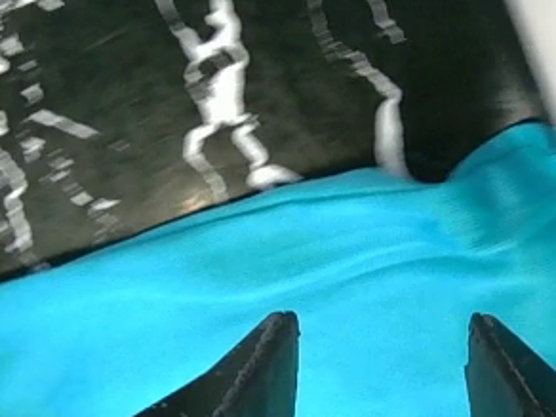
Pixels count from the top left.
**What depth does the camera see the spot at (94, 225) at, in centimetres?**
Approximately 23.7 cm.

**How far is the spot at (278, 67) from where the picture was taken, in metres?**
It's roughly 0.213 m from the lens.

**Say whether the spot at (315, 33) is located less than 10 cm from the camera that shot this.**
No.

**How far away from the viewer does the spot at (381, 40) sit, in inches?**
Somewhere near 8.1 in.

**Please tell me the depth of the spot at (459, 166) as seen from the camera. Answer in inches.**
The spot at (459, 166) sits about 8.3 in away.

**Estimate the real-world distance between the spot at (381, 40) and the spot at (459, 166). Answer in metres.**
About 0.042 m.

